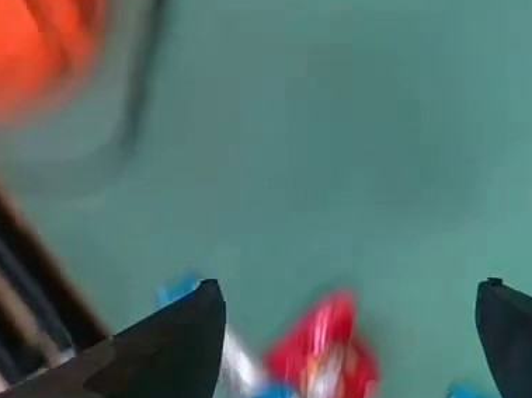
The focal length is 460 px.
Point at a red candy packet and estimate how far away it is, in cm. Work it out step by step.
Position in the image: (317, 359)
Edge pixels: (298, 320), (371, 393)
Apparent size = sqrt((371 - 298)**2 + (393 - 320)**2) = 103 px
Physical size ~ 6.5 cm
Depth = focal length * physical size / apparent size = 460 * 6.5 / 103 = 29.0 cm
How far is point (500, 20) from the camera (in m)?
0.232
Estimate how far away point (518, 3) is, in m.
0.229
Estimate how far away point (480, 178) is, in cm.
25.1
